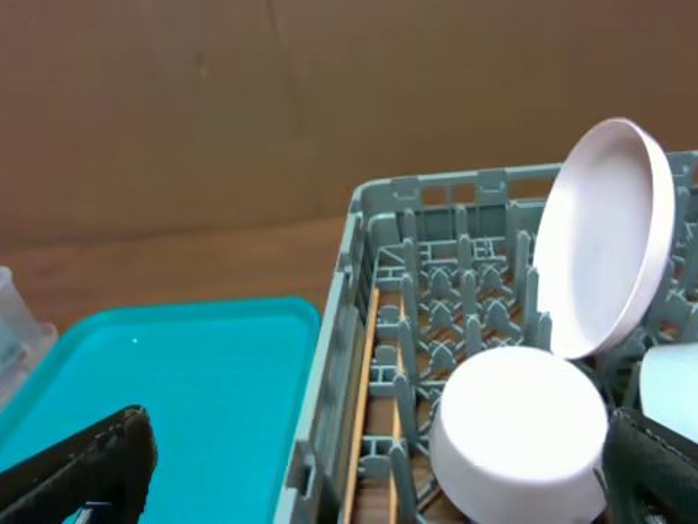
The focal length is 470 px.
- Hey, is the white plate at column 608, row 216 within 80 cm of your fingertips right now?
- Yes
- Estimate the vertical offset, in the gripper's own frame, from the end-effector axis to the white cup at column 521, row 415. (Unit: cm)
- 12.9 cm down
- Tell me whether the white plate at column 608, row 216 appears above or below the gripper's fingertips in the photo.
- Above
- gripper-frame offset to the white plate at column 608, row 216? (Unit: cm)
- 18.3 cm right, then 5.3 cm down, then 28.5 cm forward
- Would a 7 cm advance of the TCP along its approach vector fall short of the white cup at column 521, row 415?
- Yes
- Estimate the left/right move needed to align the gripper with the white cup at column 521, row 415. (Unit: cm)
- 8.5 cm right
